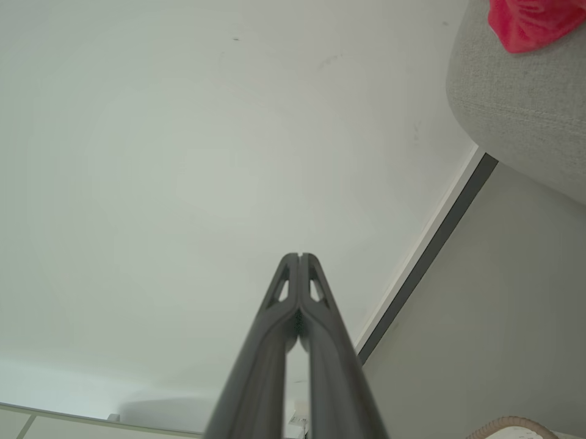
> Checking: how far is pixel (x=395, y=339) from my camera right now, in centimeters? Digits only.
76.8
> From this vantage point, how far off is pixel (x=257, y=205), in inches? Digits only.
24.6
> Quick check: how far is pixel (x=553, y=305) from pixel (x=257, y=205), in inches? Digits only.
20.9
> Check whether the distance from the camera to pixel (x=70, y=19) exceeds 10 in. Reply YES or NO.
YES
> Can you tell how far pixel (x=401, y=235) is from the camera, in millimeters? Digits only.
675
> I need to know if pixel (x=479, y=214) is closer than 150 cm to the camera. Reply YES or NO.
YES
